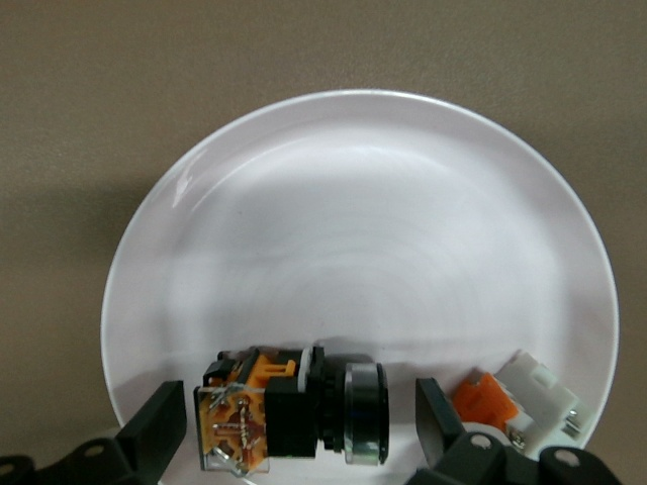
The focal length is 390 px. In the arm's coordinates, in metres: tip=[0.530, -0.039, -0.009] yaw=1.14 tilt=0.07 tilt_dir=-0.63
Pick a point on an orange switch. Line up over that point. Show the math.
Orange switch: pixel (293, 408)
Going straight down, the gripper lands at: (299, 386)
Offset right in the picture ≈ 0.000 m
Offset up in the picture ≈ 0.010 m, ignoring height (the point only appears below the landing spot because of the viewpoint)
Picture right, in the arm's axes = (cos(yaw), sin(yaw)) = (cos(1.14), sin(1.14)) = (0.418, 0.909)
Picture up, in the arm's axes = (-sin(yaw), cos(yaw)) = (-0.909, 0.418)
Move = offset right × picture right + offset up × picture up = 0.000 × (0.418, 0.909) + 0.010 × (-0.909, 0.418) = (-0.009, 0.004) m
New position = tip + move = (0.530, -0.039) + (-0.009, 0.004) = (0.521, -0.035) m
Distance to move = √((-0.009)² + 0.004²) = 0.010 m
Lined up to begin with (within 0.02 m)? 0.010 < 0.02, so yes
